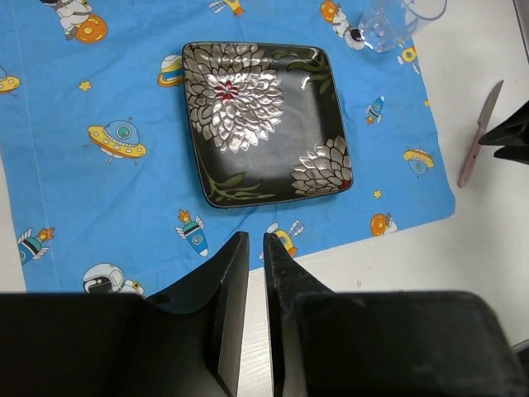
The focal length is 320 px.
Along the gripper's pointing direction, how far is the fingertip plane from the blue fabric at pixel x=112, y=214? [mm]
=> ~116 mm
Current distance from fingertips to the plate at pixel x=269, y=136? [mm]
=> ~262 mm
I need to center on the blue fabric. Shift left or right?
=> Left
